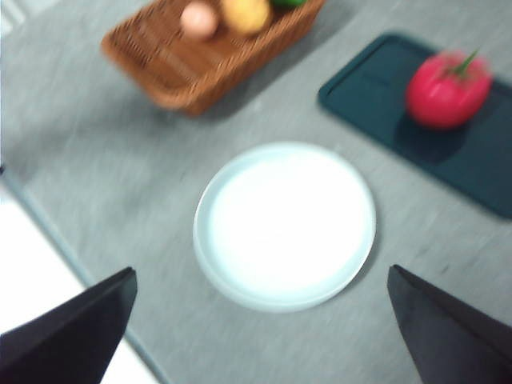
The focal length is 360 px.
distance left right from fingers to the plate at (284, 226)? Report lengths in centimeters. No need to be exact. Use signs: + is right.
2
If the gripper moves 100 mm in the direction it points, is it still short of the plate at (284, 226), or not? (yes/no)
yes
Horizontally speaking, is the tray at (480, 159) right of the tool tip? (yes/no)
yes
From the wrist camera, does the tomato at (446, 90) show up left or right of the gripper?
right
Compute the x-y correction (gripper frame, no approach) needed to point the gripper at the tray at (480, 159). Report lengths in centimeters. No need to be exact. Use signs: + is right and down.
23, 4
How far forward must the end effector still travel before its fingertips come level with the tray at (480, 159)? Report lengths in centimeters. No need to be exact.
27
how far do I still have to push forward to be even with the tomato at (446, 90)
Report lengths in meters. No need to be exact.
0.27
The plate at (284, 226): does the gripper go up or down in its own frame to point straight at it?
down
